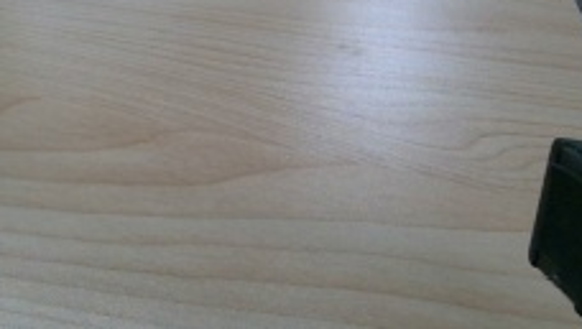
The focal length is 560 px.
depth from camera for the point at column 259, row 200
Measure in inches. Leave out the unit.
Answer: 6.4
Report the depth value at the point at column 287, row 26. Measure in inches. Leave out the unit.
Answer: 9.0
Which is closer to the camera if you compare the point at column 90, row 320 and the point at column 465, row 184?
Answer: point at column 90, row 320
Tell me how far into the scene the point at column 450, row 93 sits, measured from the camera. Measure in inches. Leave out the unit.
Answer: 8.2
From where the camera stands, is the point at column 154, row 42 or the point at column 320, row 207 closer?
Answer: point at column 320, row 207
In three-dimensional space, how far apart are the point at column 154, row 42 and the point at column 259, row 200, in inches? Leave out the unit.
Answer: 3.5
